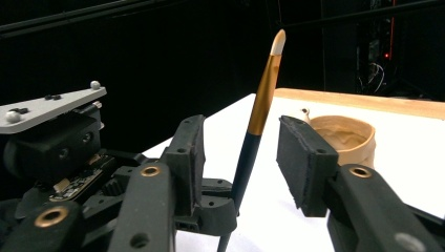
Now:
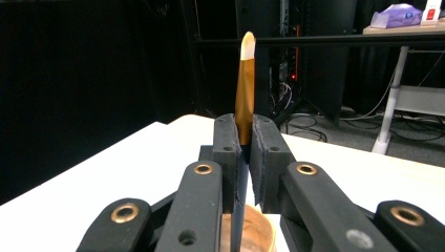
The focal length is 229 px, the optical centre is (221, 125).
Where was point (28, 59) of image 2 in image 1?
[146, 56]
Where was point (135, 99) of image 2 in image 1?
[222, 86]
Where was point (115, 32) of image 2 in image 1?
[206, 27]
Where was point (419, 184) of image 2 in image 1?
out of view
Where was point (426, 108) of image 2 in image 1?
out of view
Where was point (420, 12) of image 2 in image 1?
out of view
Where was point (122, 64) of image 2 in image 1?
[211, 55]
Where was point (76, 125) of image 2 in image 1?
[177, 108]
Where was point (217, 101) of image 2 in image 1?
[298, 85]
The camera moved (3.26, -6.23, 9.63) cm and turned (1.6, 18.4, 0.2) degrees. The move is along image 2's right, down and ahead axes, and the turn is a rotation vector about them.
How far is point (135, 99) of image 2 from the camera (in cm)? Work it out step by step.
Match in image 1: (222, 86)
Lens distortion: small
With the camera's turn undone = (222, 86) rotated by (-1.6, -18.4, -0.2) degrees = (146, 91)
Disparity in x = 146 - 135 = 11 px
Pixels from centre = 146 - 221 = -75 px
Depth = (focal length · move right - pixels from centre · move ahead) / disparity = (229 · 3.26 - (-75) · 9.63) / 11 = (746.54 - (-722.25)) / 11 = 1468.79 / 11 = 133.5 cm
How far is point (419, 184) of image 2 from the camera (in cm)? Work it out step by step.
Match in image 1: out of view, so can't triangulate
Estimated depth ≈ 29.3 cm
